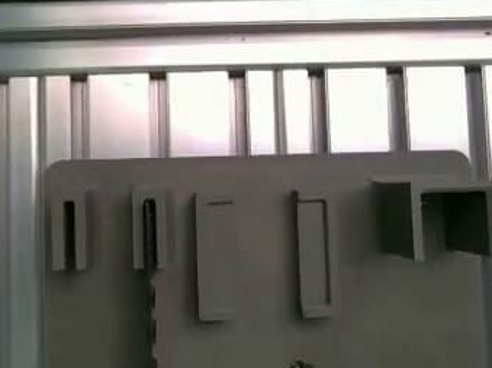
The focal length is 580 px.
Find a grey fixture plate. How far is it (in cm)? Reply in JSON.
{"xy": [314, 258], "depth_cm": 26.6}
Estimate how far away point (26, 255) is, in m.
0.280
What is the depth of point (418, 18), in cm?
28.7
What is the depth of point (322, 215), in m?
0.268
